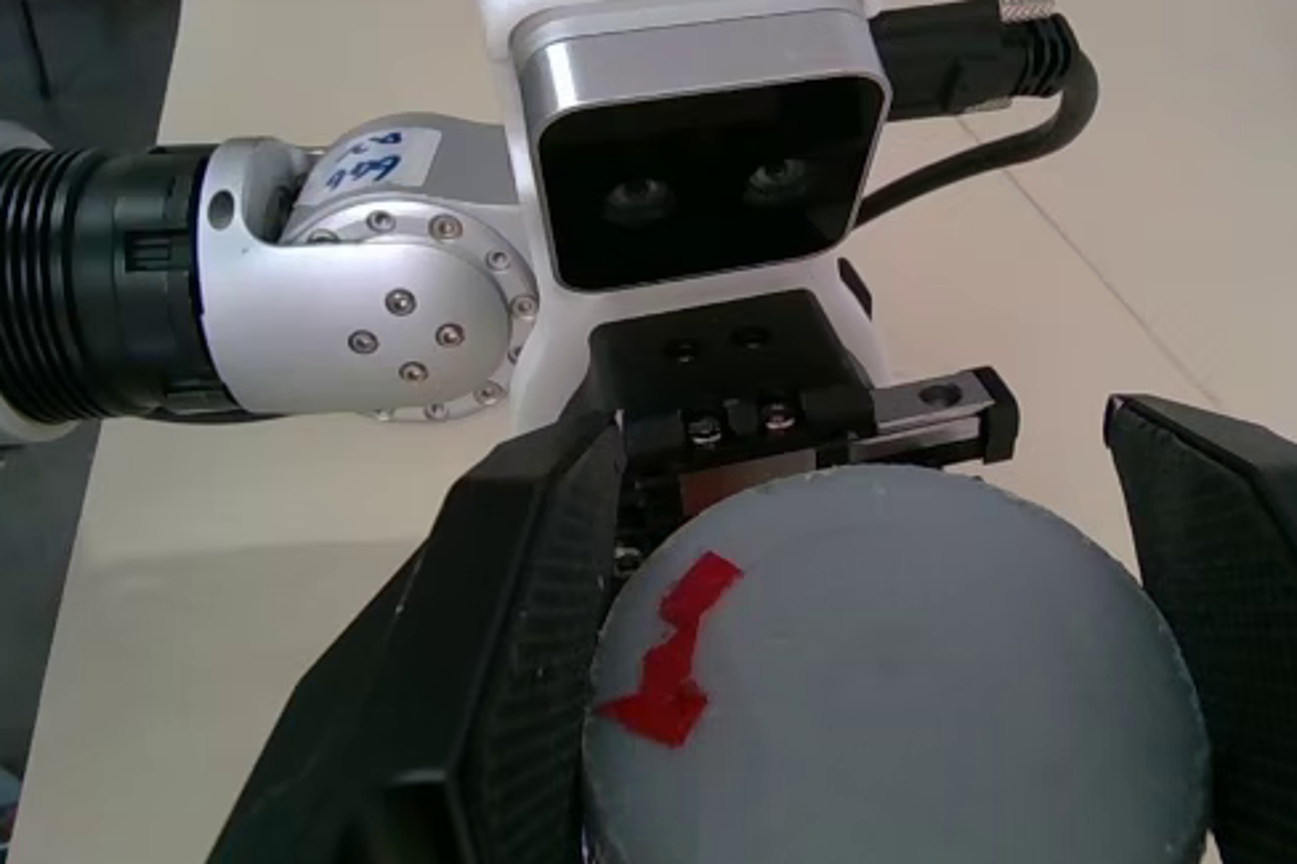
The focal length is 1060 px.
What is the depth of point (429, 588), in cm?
6.8
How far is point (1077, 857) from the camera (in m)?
0.069
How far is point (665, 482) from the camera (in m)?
0.140
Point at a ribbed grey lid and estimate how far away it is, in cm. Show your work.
Pixel: (886, 732)
Opposite edges: (588, 724), (1202, 724)
Span in pixels = 1202 - 588 = 614 px
Actual span ≈ 4.5 cm
Depth = focal length · actual span / span in pixels = 1060 · 4.5 / 614 = 7.8 cm
